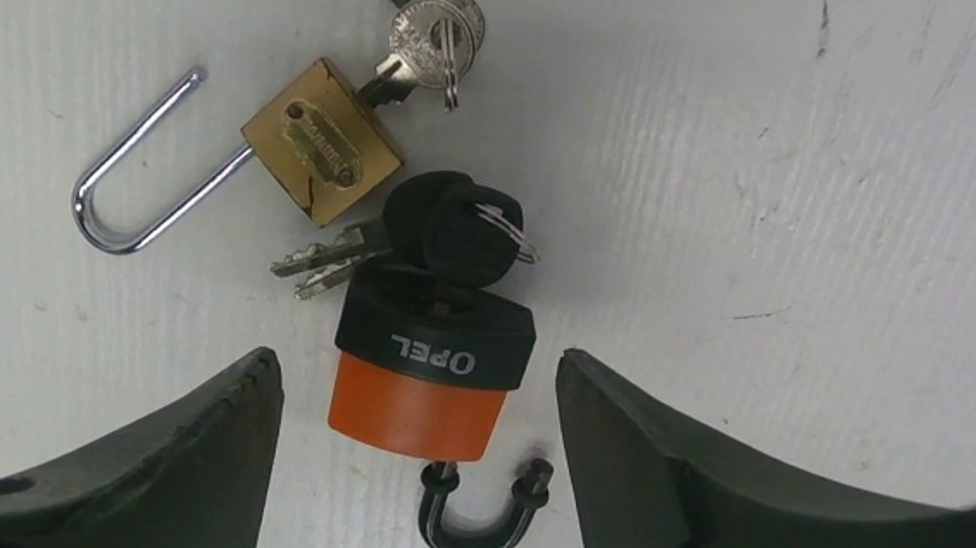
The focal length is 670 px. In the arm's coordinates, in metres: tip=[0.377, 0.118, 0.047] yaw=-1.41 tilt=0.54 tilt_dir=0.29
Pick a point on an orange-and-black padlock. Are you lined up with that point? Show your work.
Orange-and-black padlock: at (437, 352)
Spot straight below the gripper: (421, 355)
Offset right in the picture ≈ 0.003 m
Offset up in the picture ≈ 0.001 m
Picture right, in the arm's axes = (cos(yaw), sin(yaw)) = (cos(-1.41), sin(-1.41)) = (0.160, -0.987)
Picture up, in the arm's axes = (-sin(yaw), cos(yaw)) = (0.987, 0.160)
Move = offset right × picture right + offset up × picture up = 0.003 × (0.160, -0.987) + 0.001 × (0.987, 0.160) = (0.001, -0.003) m
New position = tip + move = (0.377, 0.118) + (0.001, -0.003) = (0.378, 0.115) m
Distance to move = √(0.001² + (-0.003)²) = 0.003 m
Lined up (within 0.02 m)? 0.003 < 0.02, so yes
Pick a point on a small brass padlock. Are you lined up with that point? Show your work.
Small brass padlock: at (318, 137)
Spot straight below the gripper: (421, 355)
Offset right in the picture ≈ -0.025 m
Offset up in the picture ≈ 0.047 m
Picture right, in the arm's axes = (cos(yaw), sin(yaw)) = (cos(-1.41), sin(-1.41)) = (0.160, -0.987)
Picture up, in the arm's axes = (-sin(yaw), cos(yaw)) = (0.987, 0.160)
Move = offset right × picture right + offset up × picture up = -0.025 × (0.160, -0.987) + 0.047 × (0.987, 0.160) = (0.042, 0.032) m
New position = tip + move = (0.377, 0.118) + (0.042, 0.032) = (0.419, 0.150) m
Distance to move = √(0.042² + 0.032²) = 0.053 m
Lined up (within 0.02 m)? 0.053 ≥ 0.02, so no
